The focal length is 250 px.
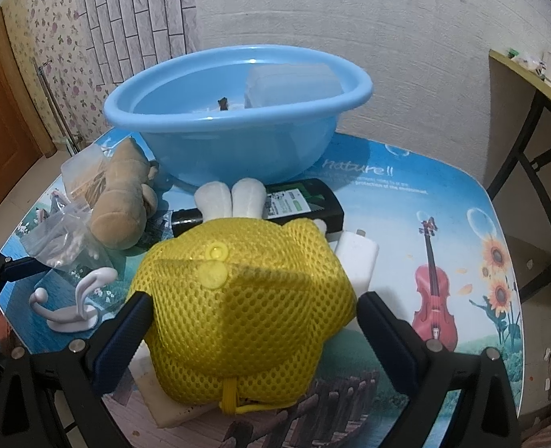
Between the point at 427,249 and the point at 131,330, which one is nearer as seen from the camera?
the point at 131,330

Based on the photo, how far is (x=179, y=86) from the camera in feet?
0.87

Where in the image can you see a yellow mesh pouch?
[246,311]

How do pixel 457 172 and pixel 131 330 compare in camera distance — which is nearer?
pixel 131 330

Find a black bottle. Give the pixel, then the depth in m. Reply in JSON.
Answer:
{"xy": [298, 203], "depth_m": 0.171}

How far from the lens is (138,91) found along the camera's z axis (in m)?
0.21

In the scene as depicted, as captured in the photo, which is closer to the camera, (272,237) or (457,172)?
(272,237)

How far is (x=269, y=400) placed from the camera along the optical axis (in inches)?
3.38

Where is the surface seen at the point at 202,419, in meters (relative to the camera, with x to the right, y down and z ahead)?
(-0.039, 0.113, 0.104)

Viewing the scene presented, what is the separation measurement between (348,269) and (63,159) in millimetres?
1990

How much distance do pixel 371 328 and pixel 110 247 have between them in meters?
0.17

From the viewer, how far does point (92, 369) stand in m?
0.05

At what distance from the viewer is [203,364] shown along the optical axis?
8.4 centimetres

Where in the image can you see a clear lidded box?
[290, 83]

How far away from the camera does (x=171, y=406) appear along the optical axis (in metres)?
0.09

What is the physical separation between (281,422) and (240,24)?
84.7 cm

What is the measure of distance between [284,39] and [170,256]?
2.379 feet

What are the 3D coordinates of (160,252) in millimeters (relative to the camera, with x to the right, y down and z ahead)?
(-57, 15, 113)

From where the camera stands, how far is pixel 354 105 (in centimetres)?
14.5

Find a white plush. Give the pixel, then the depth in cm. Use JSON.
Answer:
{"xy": [230, 199], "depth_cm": 15.0}

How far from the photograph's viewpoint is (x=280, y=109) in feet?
0.41
